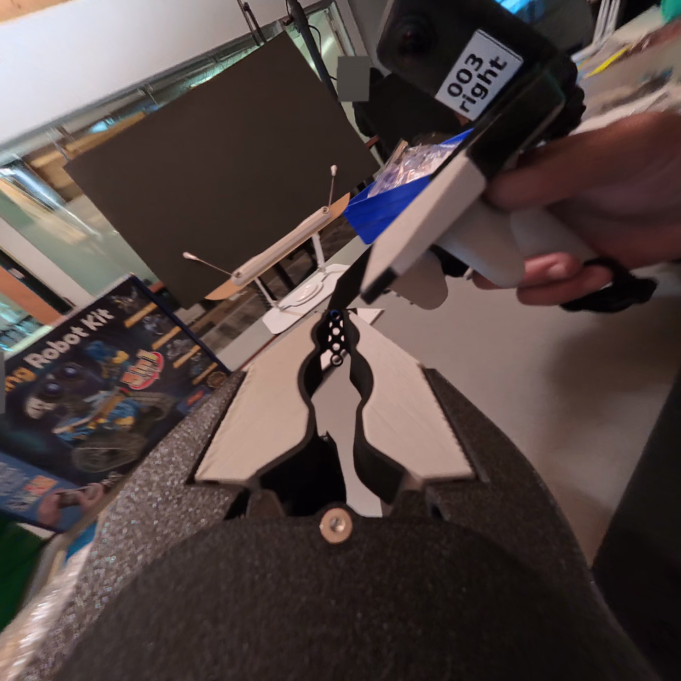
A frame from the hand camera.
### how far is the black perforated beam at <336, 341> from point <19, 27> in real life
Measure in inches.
~176.9 inches

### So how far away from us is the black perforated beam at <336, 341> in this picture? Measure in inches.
Looks like 5.4 inches.

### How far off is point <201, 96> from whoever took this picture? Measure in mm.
Point <201, 96> sits about 484 millimeters away.

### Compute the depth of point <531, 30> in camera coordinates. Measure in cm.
The camera is 14.9 centimeters from point <531, 30>.

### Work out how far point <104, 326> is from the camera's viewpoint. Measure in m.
About 0.391 meters.

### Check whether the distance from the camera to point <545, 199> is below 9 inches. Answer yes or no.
yes

